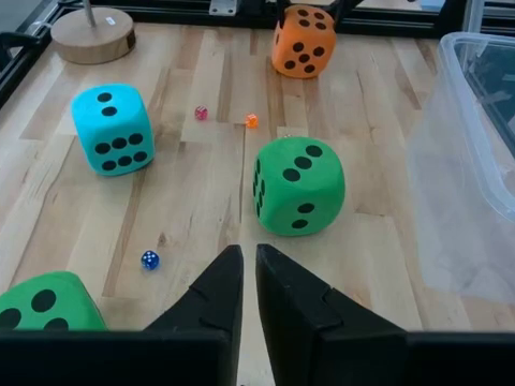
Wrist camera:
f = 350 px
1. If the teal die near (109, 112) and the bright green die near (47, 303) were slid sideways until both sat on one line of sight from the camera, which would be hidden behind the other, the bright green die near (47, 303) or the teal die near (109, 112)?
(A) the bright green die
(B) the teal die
B
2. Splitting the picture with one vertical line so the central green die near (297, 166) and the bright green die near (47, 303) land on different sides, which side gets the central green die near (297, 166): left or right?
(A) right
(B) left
A
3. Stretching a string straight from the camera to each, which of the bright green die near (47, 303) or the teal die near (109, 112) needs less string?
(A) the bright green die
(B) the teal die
A
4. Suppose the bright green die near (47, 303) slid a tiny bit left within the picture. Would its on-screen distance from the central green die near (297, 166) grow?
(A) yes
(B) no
A
